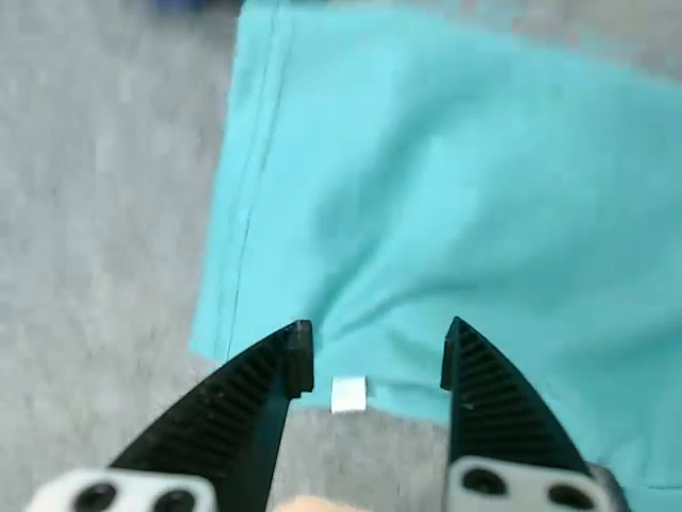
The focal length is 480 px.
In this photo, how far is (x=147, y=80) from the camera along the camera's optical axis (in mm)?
185

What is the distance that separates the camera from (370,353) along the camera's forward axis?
195 mm

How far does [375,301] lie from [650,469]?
130 millimetres

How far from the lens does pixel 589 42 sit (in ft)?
0.571

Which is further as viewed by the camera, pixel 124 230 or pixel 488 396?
pixel 124 230

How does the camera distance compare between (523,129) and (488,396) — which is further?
(523,129)

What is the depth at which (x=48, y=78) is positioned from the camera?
0.188 m

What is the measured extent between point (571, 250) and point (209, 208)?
141 mm

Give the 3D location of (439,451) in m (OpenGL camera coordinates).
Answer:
(0.045, -0.081, -0.198)

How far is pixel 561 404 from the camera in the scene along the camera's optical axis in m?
0.193

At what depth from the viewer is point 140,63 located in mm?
185

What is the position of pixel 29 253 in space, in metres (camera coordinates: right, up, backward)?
(-0.122, -0.001, -0.199)

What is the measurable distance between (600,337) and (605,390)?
22 millimetres

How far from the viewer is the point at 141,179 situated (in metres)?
0.191

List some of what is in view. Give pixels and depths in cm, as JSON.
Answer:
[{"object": "teal shirt", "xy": [459, 181], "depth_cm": 18.4}]

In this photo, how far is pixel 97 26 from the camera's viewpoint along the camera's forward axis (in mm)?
183

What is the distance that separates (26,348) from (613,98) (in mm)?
251

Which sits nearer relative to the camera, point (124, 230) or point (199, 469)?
point (199, 469)
